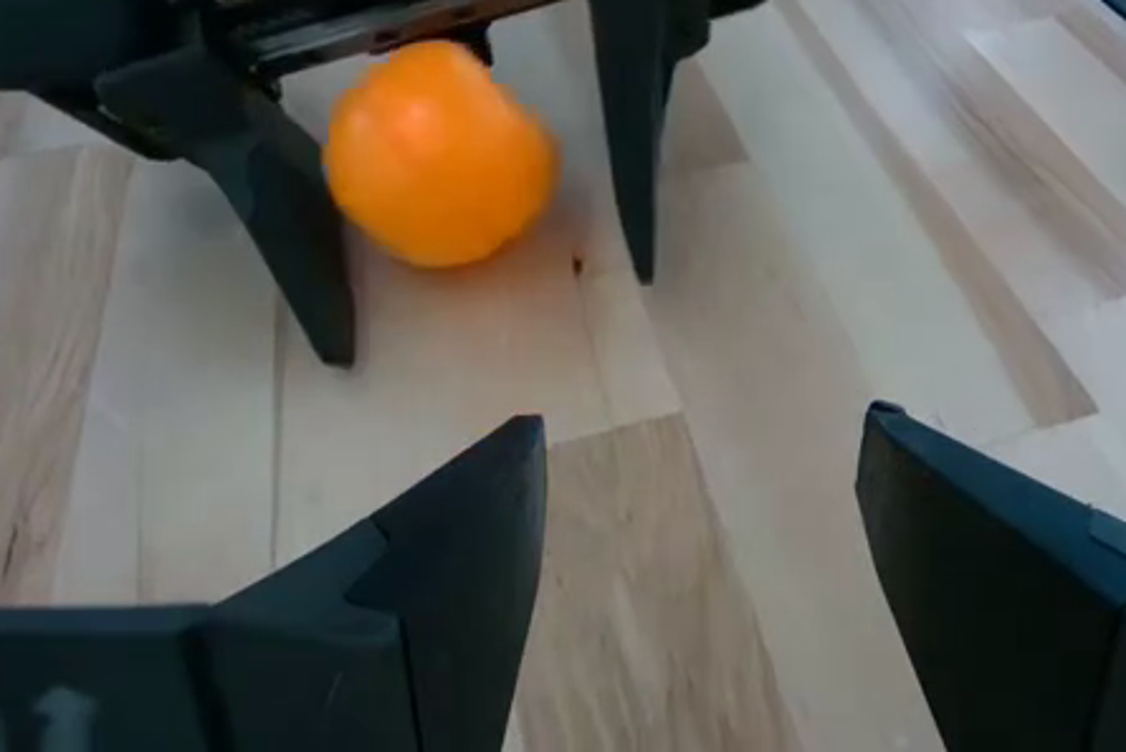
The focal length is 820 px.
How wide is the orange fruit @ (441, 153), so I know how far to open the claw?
It measures about 49 mm.
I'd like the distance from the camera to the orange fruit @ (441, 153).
I'd say 180 mm.
